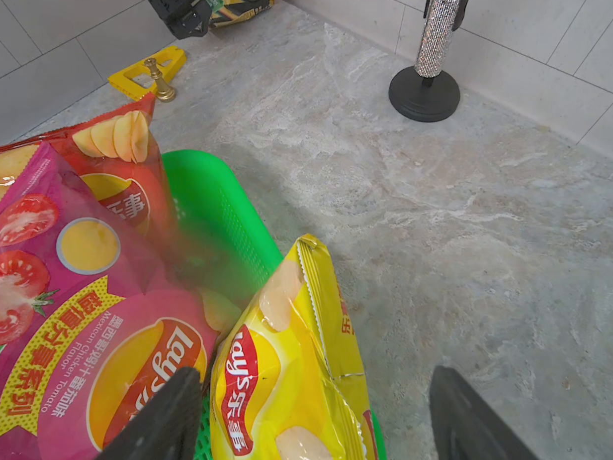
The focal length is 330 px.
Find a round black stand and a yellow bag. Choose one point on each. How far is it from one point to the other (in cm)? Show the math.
Round black stand: pixel (426, 99), depth ≈ 53.1 cm
Yellow bag: pixel (291, 418), depth ≈ 19.3 cm
Gap across the image ≈ 32.1 cm
Depth gap = 53.1 - 19.3 = 33.8 cm
Distance = √(gap across the image² + depth gap²) = √(32.1² + 33.8²) = 46.6 cm
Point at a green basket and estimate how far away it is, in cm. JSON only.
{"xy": [215, 208], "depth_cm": 39.4}
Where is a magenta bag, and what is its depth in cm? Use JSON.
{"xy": [55, 325], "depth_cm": 22.6}
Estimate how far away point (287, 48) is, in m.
0.653
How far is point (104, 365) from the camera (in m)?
0.236
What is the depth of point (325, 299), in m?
0.220
